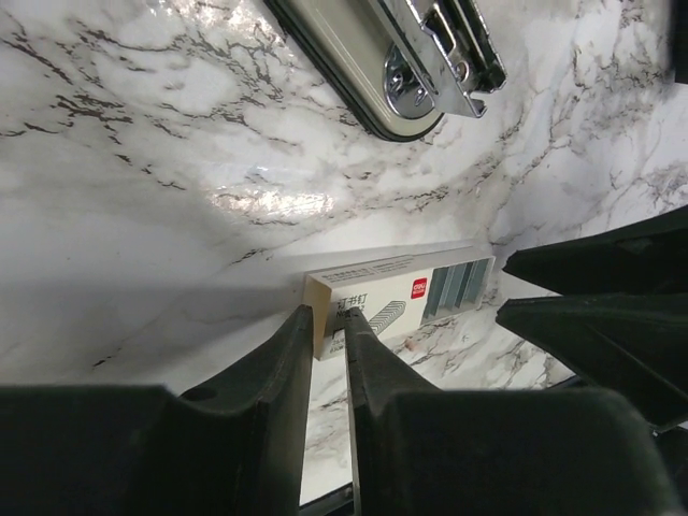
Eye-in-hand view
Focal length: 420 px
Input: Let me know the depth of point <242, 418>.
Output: 5.3 cm
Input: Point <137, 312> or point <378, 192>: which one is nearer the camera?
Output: point <137, 312>
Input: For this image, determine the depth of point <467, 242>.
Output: 21.0 cm
